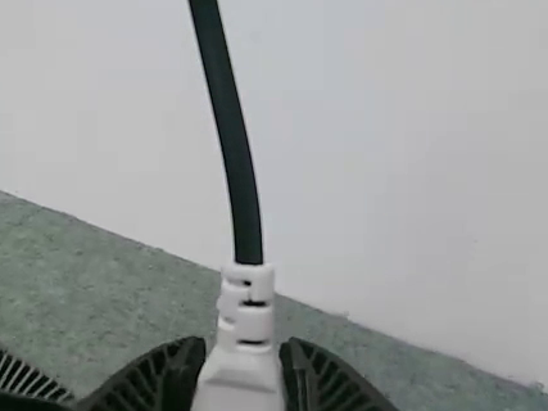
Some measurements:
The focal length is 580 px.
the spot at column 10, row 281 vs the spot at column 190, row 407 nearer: spot at column 190, row 407
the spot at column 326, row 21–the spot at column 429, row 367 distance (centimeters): 31.1
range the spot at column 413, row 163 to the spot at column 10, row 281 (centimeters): 35.3
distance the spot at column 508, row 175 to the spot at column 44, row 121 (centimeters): 42.6
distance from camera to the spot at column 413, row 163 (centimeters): 47.7
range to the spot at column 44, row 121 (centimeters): 56.8
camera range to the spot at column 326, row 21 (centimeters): 45.5
